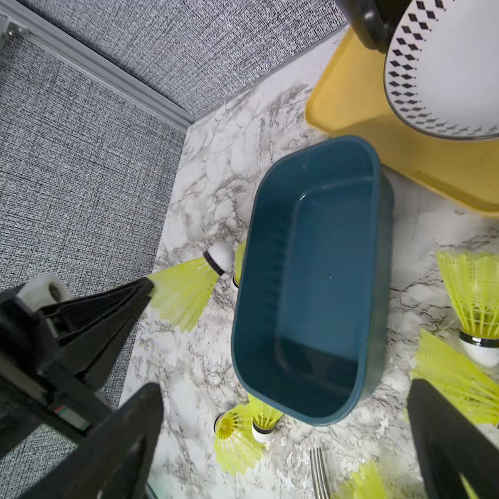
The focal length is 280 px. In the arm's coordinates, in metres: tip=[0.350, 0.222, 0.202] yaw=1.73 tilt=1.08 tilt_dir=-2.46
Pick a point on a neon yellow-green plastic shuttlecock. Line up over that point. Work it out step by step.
Neon yellow-green plastic shuttlecock: at (239, 451)
Spot straight below the gripper: (447, 385)
Offset right in the image ≈ -0.236 m
Offset up in the image ≈ -0.074 m
Image right, in the arm's axes = (cos(yaw), sin(yaw)) = (cos(1.73), sin(1.73)) = (-0.159, 0.987)
Image up, in the arm's axes = (-sin(yaw), cos(yaw)) = (-0.987, -0.159)
Move = offset right · image right + offset up · image up = -0.236 · (-0.159, 0.987) + (-0.074) · (-0.987, -0.159) = (0.111, -0.221) m
Goal = tip + move = (0.350, 0.222) + (0.111, -0.221) = (0.461, 0.001) m
Distance to move = √(0.111² + (-0.221)²) = 0.247 m
Lined up before moving (within 0.02 m)? 0.247 ≥ 0.02, so no
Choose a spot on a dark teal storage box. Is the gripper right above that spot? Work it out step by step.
Dark teal storage box: at (311, 310)
Spot straight below the gripper: (447, 385)
Offset right in the image ≈ -0.130 m
Offset up in the image ≈ 0.071 m
Image right, in the arm's axes = (cos(yaw), sin(yaw)) = (cos(1.73), sin(1.73)) = (-0.159, 0.987)
Image up, in the arm's axes = (-sin(yaw), cos(yaw)) = (-0.987, -0.159)
Move = offset right · image right + offset up · image up = -0.130 · (-0.159, 0.987) + 0.071 · (-0.987, -0.159) = (-0.049, -0.140) m
Goal = tip + move = (0.350, 0.222) + (-0.049, -0.140) = (0.301, 0.082) m
Distance to move = √((-0.049)² + (-0.140)²) = 0.148 m
Lined up (within 0.02 m)? 0.148 ≥ 0.02, so no
